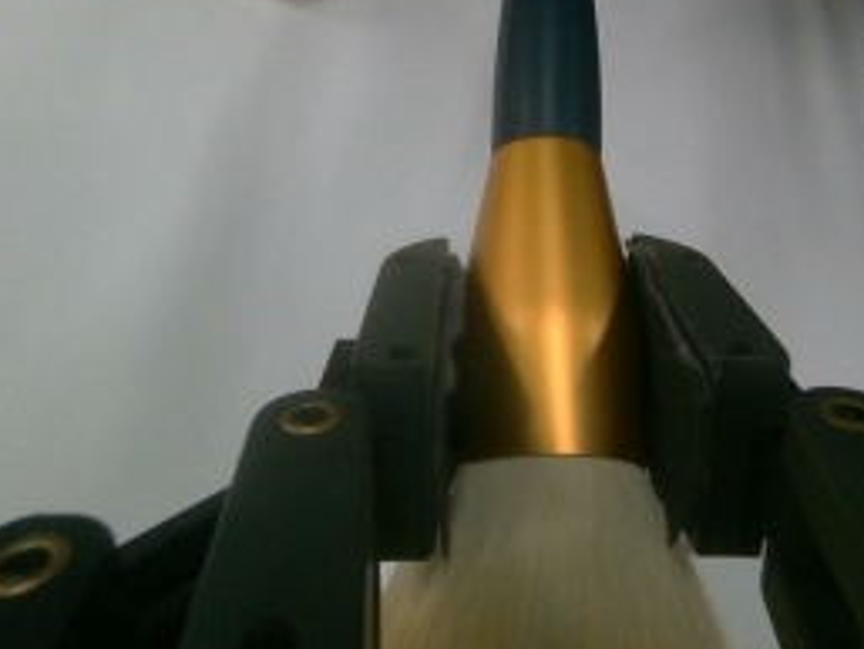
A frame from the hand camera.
the gold ferrule at (553, 395), width
Answer in a sentence.
Answer: It measures about 1.9 cm.
real length of the gold ferrule at (553, 395)? Tell me briefly.
Answer: 3.7 cm.
